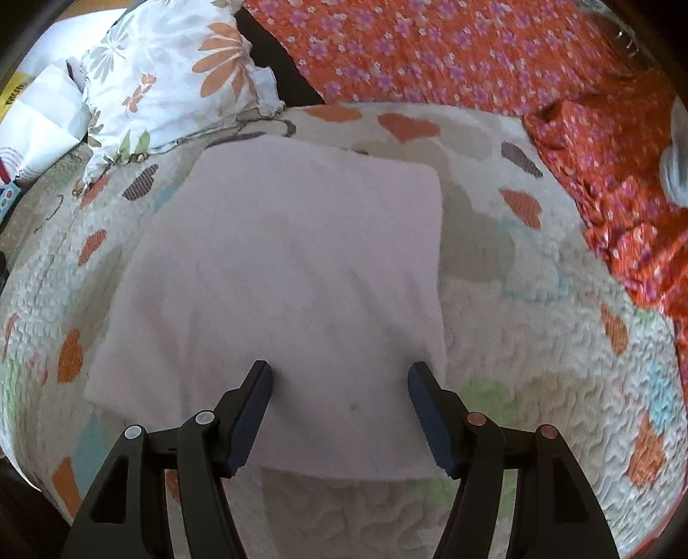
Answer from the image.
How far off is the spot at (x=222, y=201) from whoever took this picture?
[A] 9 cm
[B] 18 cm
B
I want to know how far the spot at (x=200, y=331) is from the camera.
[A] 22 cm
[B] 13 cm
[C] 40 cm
B
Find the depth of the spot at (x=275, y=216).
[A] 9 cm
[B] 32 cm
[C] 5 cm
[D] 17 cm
D
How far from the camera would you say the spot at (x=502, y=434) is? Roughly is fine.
6 cm
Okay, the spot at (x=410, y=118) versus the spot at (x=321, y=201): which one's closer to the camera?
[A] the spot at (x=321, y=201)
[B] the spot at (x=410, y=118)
A
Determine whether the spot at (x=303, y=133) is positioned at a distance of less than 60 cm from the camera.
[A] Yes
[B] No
A
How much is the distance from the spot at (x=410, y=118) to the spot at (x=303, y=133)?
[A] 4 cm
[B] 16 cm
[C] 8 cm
B
